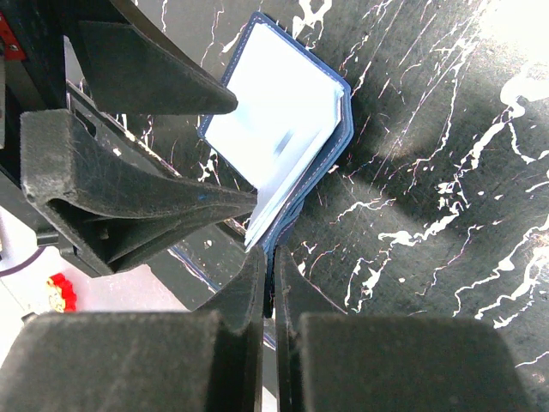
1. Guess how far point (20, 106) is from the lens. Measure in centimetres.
Approximately 11.5 centimeters
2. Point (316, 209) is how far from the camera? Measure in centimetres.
Approximately 24.3 centimeters
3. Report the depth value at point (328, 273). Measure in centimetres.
Approximately 25.3 centimeters
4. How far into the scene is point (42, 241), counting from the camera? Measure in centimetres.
Approximately 14.0 centimeters
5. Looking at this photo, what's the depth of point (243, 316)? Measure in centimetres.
Approximately 7.5 centimeters
